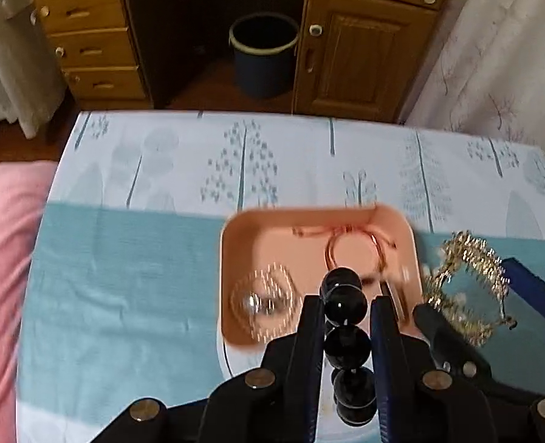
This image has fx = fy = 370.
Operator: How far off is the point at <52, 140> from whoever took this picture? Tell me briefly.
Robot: Somewhere near 1220 millimeters.
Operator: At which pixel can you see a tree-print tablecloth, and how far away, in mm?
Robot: <282, 161>, 421 millimeters
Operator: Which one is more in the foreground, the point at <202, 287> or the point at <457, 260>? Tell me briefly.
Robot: That would be the point at <457, 260>.
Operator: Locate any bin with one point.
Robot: <262, 54>
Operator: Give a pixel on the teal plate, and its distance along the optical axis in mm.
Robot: I can't see the teal plate here.
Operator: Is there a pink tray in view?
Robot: yes
